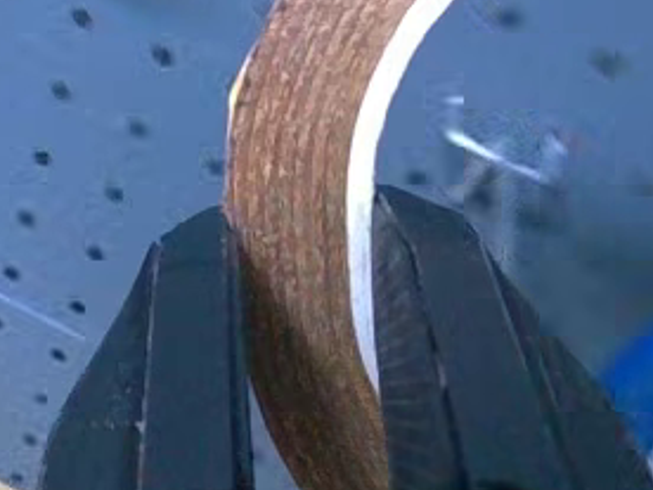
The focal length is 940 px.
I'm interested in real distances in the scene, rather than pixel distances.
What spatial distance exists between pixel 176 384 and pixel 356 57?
0.041 meters

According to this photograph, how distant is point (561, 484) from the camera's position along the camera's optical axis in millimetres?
66

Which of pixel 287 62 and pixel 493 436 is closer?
pixel 493 436

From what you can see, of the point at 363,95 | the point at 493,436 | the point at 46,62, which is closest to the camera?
the point at 493,436

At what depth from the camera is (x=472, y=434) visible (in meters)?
0.068

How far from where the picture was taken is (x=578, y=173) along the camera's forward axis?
0.714 ft

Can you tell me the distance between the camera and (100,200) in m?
0.265

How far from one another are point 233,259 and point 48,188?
0.194m

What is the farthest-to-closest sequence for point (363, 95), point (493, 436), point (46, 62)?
point (46, 62), point (363, 95), point (493, 436)

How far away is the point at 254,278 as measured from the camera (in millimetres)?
95

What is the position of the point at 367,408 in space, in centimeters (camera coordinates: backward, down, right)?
(-9.5, 1.6, 0.4)

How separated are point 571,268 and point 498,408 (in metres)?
0.167

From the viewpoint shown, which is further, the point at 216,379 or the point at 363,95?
the point at 363,95

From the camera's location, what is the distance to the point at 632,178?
21.6cm

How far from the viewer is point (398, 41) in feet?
0.312

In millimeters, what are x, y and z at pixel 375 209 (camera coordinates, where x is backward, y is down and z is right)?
(-95, -4, 5)

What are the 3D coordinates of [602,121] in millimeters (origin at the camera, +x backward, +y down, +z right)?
(-210, -27, 60)

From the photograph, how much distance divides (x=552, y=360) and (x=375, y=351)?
0.023 meters

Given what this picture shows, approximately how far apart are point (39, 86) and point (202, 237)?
176 millimetres

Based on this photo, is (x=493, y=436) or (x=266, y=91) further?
(x=266, y=91)

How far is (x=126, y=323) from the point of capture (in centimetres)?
7.7

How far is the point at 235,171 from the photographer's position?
95 millimetres

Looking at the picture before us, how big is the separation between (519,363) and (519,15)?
0.467 feet
